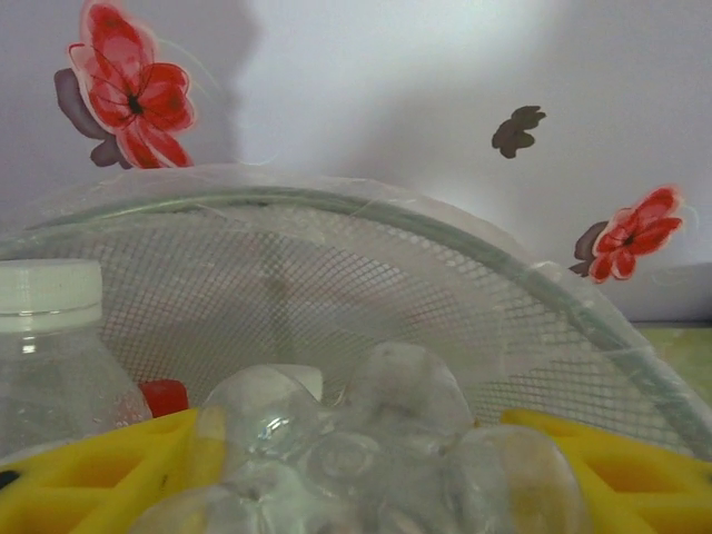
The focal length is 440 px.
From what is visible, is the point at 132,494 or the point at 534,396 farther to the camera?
the point at 534,396

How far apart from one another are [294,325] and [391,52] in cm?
18.1

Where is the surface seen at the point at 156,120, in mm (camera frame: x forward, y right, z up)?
(297, -137, 100)

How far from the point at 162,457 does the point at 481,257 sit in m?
0.112

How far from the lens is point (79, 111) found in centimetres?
29.1

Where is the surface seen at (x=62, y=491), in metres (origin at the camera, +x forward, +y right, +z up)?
(0.061, -0.042, -0.032)

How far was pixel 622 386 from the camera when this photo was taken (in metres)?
0.122

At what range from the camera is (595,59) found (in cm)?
27.7

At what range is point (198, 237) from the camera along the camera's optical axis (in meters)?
0.164

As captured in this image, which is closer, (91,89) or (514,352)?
(514,352)

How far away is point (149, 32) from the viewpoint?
256mm

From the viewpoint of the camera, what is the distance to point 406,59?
273mm

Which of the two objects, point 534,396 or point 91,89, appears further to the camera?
point 91,89

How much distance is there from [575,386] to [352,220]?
9.1 cm

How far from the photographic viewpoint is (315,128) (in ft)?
1.006

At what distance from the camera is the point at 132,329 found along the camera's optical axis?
18.4cm

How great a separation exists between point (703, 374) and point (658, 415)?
1.394ft
